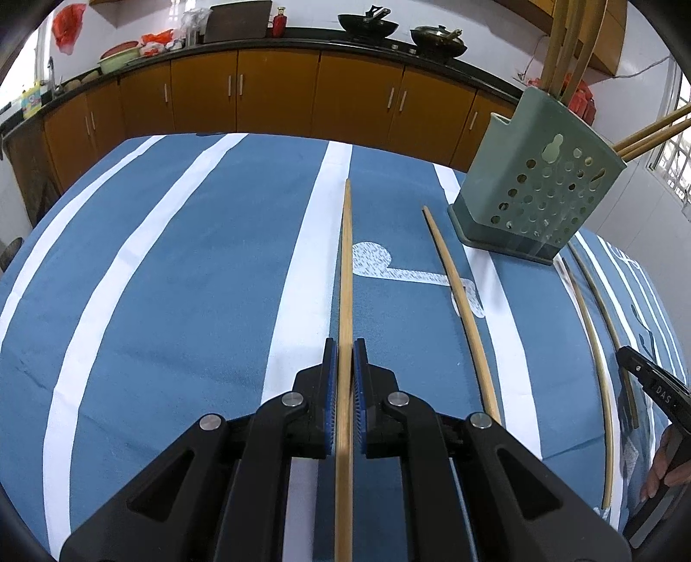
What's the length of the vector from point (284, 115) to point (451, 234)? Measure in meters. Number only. 1.210
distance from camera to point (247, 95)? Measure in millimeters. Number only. 978
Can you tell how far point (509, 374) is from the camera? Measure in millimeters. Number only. 136
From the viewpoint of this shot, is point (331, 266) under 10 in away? Yes.
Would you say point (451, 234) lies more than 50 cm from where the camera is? No.
